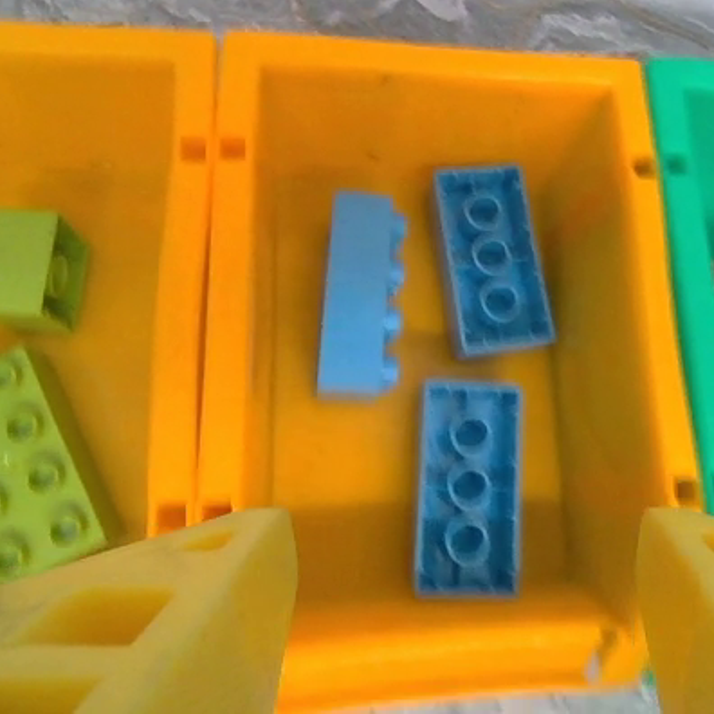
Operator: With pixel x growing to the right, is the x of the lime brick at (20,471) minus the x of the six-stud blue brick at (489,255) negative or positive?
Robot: Negative.
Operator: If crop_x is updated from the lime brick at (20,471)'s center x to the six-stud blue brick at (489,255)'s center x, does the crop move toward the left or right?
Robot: Right.
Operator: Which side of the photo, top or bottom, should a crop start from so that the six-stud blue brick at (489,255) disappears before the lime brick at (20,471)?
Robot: Top.
